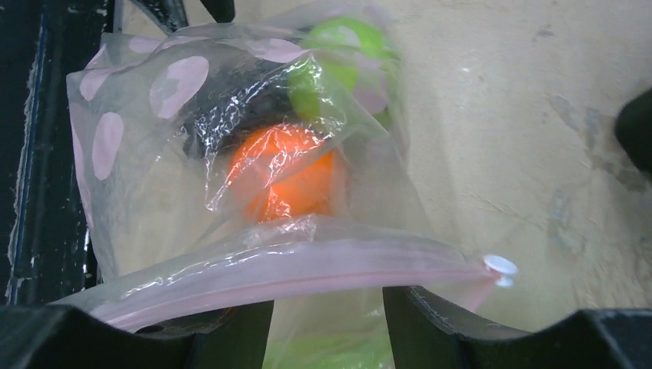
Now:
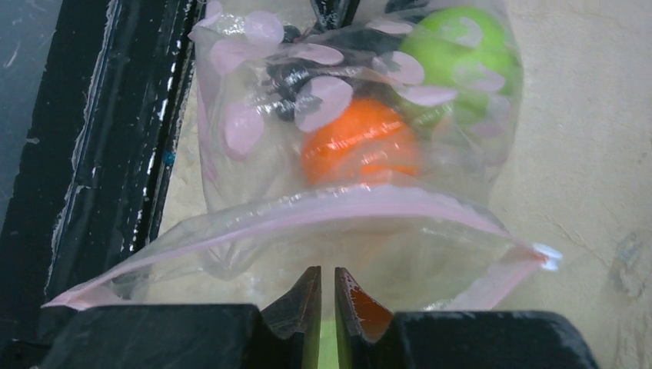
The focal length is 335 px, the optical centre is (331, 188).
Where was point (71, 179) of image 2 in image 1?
[10, 274]
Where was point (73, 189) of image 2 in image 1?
[13, 284]
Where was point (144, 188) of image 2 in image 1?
[84, 265]
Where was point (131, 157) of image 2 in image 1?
[67, 238]
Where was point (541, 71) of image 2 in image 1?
[430, 63]
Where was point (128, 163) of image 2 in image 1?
[64, 245]
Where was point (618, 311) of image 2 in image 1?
[568, 271]
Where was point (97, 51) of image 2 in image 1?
[20, 147]
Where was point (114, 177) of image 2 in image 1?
[53, 262]
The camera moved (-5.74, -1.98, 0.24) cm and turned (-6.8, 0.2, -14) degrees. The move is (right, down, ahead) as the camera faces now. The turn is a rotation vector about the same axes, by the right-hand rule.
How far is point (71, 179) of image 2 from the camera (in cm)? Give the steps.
Match in image 1: (10, 274)
Lens distortion: small
Corrected for the turn = (10, 274) rotated by (6.8, -0.2, 14) degrees = (4, 154)
Disparity in x = 4 − 71 = -67 px
Pixels from centre = 4 − 331 = -327 px
Depth = (focal length × move right − pixels from centre × move ahead) ÷ disparity = (335 × (-5.74) − (-327) × 0.24) ÷ (-67) = (-1922.9 − (-78.48)) ÷ (-67) = -1844.42 ÷ (-67) = 27.5 cm
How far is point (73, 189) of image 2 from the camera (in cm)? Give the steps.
Match in image 1: (13, 284)
Lens distortion: small
Corrected for the turn = (13, 284) rotated by (6.8, -0.2, 14) degrees = (6, 165)
Disparity in x = 6 − 73 = -67 px
Pixels from centre = 6 − 331 = -325 px
Depth = (focal length × move right − pixels from centre × move ahead) ÷ disparity = (335 × (-5.74) − (-325) × 0.24) ÷ (-67) = (-1922.9 − (-78)) ÷ (-67) = -1844.9 ÷ (-67) = 27.5 cm
